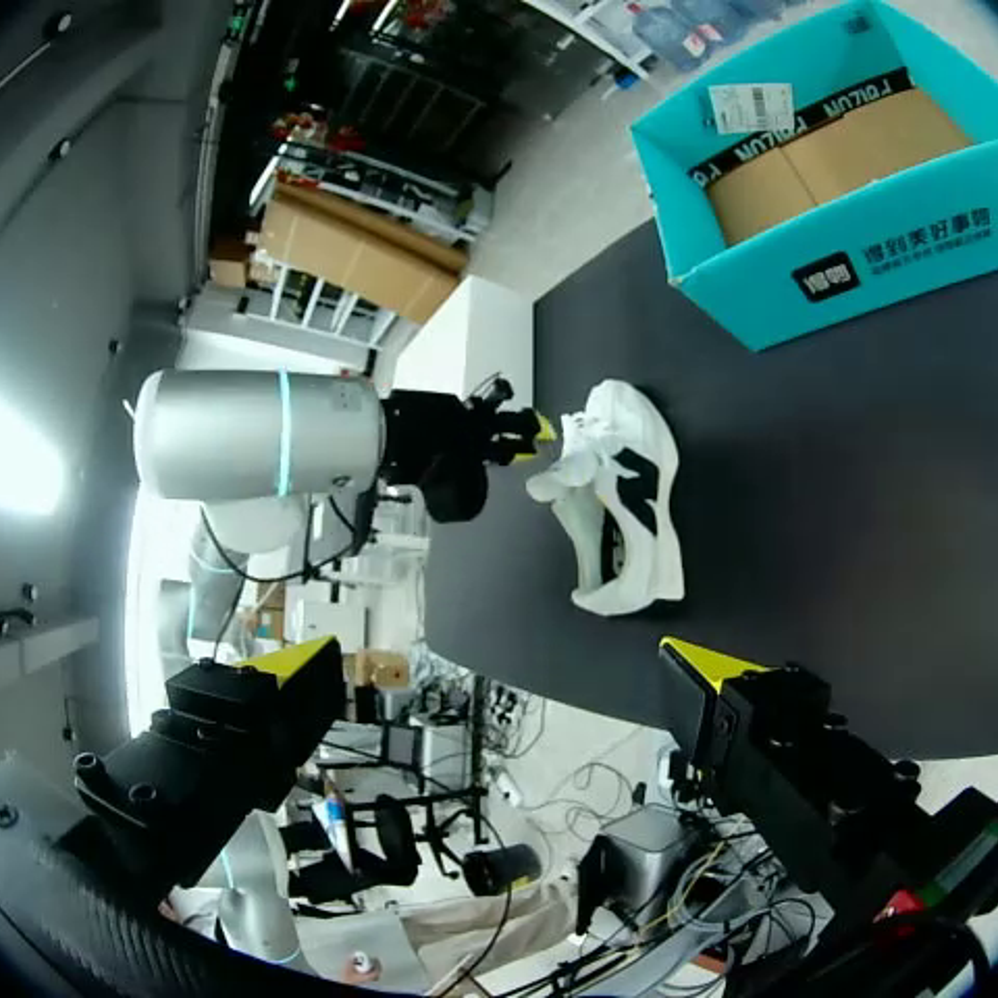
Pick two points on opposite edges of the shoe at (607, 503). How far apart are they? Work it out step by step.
Physical size ≈ 14.0 cm
Edge pixels: (561, 523), (675, 476)
Size in the image = √((675 − 561)² + (523 − 476)²) = 123 px
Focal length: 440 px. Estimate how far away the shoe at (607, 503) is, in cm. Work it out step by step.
Distance from the camera = focal length × physical size / size in the image = 440 × 14.0 / 123 = 50.1 cm
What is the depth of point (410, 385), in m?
0.919
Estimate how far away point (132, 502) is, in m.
3.400
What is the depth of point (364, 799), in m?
2.102
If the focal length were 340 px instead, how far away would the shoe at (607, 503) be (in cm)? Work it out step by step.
Distance from the camera = focal length × physical size / size in the image = 340 × 14.0 / 123 = 38.7 cm
